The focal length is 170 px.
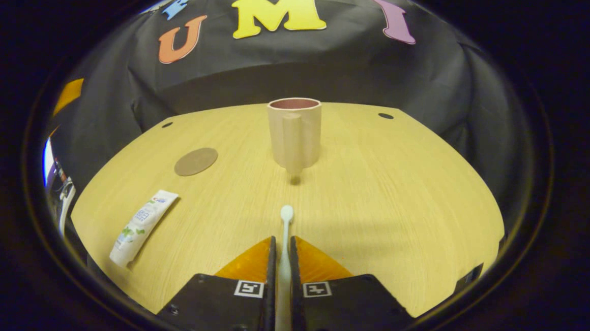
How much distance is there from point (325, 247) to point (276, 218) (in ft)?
0.214

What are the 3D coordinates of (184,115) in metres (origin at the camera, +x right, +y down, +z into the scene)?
(-0.500, -0.266, 0.587)

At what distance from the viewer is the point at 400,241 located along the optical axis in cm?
13.4

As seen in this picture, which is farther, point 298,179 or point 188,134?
point 188,134

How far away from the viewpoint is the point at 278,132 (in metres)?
0.216

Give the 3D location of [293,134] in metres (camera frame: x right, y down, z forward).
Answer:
(-0.002, -0.040, 0.186)

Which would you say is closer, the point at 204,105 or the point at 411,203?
the point at 411,203

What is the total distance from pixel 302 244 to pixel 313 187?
10.0cm

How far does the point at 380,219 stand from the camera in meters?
0.164

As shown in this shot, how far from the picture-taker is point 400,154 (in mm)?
281

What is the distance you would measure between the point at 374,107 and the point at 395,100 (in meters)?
0.118

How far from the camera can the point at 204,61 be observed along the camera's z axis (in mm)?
455

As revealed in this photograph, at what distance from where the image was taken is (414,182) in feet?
0.690

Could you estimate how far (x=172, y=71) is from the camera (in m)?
0.446

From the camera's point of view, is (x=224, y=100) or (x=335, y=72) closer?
(x=335, y=72)

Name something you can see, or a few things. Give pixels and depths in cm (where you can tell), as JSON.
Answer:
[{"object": "slim white plastic toothbrush", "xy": [285, 246], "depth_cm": 13.3}, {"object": "pale wooden desktop", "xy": [391, 196], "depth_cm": 19.2}, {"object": "small white toothpaste tube", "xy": [143, 227]}, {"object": "round brown coaster", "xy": [196, 161], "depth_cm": 26.9}]

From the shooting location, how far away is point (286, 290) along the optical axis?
0.094 m

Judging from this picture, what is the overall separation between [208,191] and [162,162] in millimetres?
191
